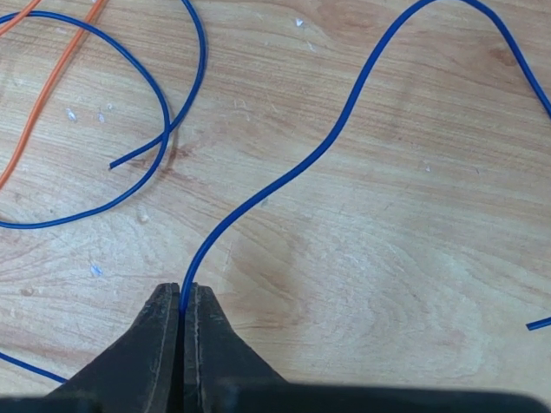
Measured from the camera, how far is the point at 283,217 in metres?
0.190

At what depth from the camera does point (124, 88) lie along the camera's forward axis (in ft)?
0.621

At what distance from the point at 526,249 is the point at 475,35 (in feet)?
0.226

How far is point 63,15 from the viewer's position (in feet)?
0.619

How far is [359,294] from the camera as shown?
0.190 metres

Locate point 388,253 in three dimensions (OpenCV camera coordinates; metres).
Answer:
(0.036, 0.016, 0.190)

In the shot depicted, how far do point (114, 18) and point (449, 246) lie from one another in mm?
135

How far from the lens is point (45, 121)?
0.189 metres

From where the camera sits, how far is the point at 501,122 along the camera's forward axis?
0.190 m

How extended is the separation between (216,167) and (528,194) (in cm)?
9.8

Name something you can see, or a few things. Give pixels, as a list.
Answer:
- blue cable (357, 89)

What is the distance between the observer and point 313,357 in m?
0.190

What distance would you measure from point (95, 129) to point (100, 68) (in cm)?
2.1

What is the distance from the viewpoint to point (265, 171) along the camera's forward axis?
189mm

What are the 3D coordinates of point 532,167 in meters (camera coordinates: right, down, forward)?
(0.078, -0.012, 0.190)
